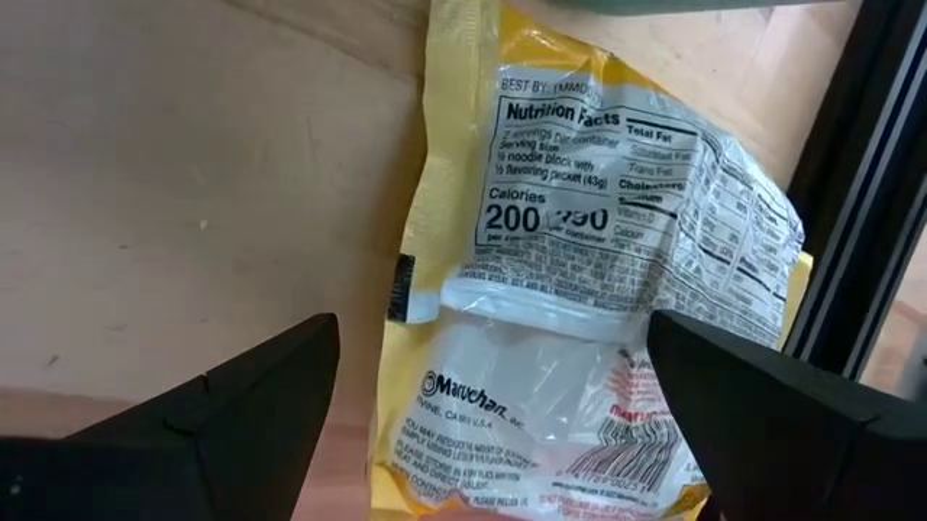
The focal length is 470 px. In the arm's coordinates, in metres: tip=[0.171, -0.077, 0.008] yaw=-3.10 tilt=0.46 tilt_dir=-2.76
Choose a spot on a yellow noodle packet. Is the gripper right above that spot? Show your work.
Yellow noodle packet: at (581, 275)
Spot straight below the gripper: (506, 338)
Gap right in the image ≈ 0.013 m
Gap up in the image ≈ 0.015 m
Image right, in the arm's axes = (cos(yaw), sin(yaw)) = (cos(-3.10), sin(-3.10)) = (-0.999, -0.042)
Image up, in the arm's axes = (-sin(yaw), cos(yaw)) = (0.042, -0.999)
Move = gap right × image right + gap up × image up = 0.013 × (-0.999, -0.042) + 0.015 × (0.042, -0.999) = (-0.012, -0.016) m
Goal = tip + move = (0.171, -0.077) + (-0.012, -0.016) = (0.159, -0.093) m
Distance to move = √((-0.012)² + (-0.016)²) = 0.02000 m
Lined up (within 0.02 m)? 0.02000 ≥ 0.02, so no
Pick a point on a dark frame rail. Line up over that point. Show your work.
Dark frame rail: at (869, 172)
Spot straight below the gripper: (506, 338)
Gap right in the image ≈ 0.166 m
Gap up in the image ≈ 0.036 m
Image right, in the arm's axes = (cos(yaw), sin(yaw)) = (cos(-3.10), sin(-3.10)) = (-0.999, -0.042)
Image up, in the arm's axes = (-sin(yaw), cos(yaw)) = (0.042, -0.999)
Move = gap right × image right + gap up × image up = 0.166 × (-0.999, -0.042) + 0.036 × (0.042, -0.999) = (-0.164, -0.043) m
Goal = tip + move = (0.171, -0.077) + (-0.164, -0.043) = (0.007, -0.120) m
Distance to move = √((-0.164)² + (-0.043)²) = 0.170 m
Lined up already (within 0.02 m)? 0.170 ≥ 0.02, so no
